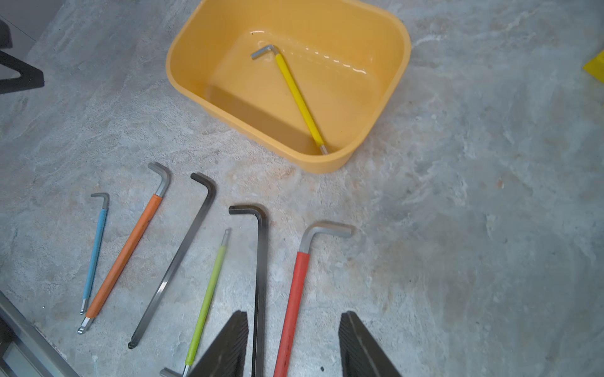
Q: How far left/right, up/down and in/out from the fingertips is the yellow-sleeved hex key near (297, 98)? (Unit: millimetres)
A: 2 mm to the right / 73 mm up / 235 mm forward
